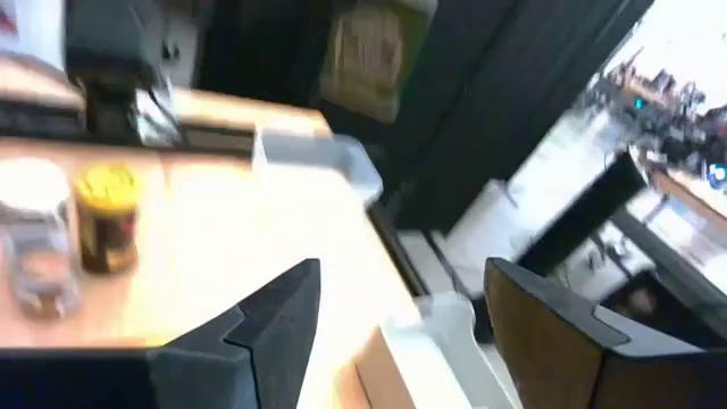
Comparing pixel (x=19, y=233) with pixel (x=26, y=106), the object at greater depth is pixel (x=26, y=106).
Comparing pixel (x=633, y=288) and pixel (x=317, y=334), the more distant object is pixel (x=633, y=288).
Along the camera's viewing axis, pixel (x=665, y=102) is 321.6 cm out.
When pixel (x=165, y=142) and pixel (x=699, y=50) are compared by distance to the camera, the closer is pixel (x=165, y=142).
